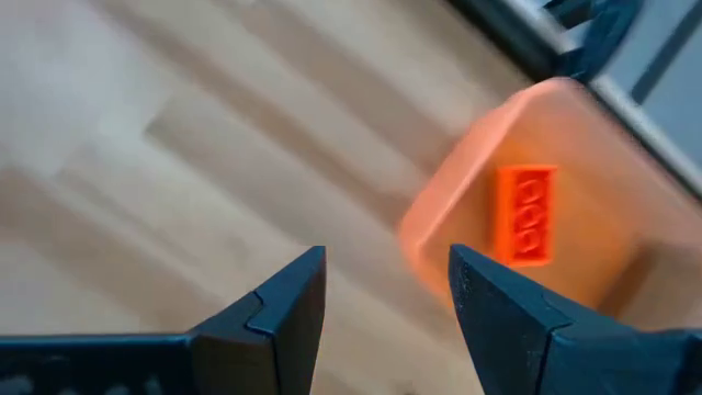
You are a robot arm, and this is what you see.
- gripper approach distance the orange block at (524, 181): 0.124 metres
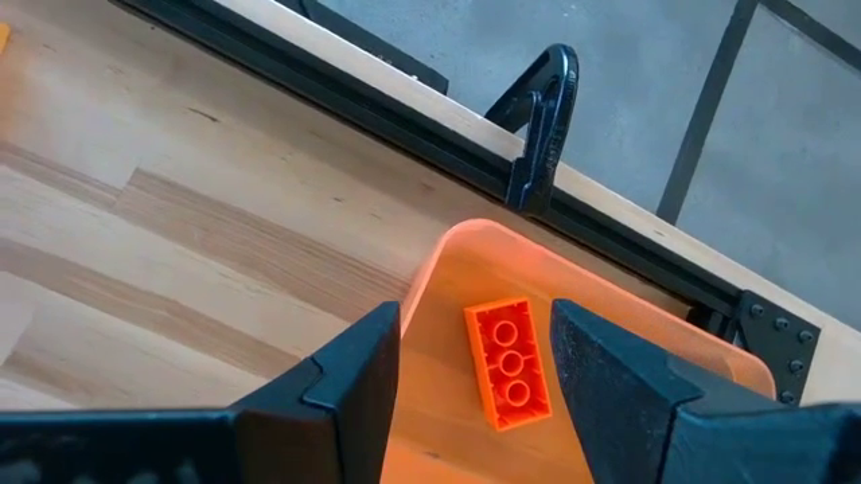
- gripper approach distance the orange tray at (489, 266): 0.136 metres
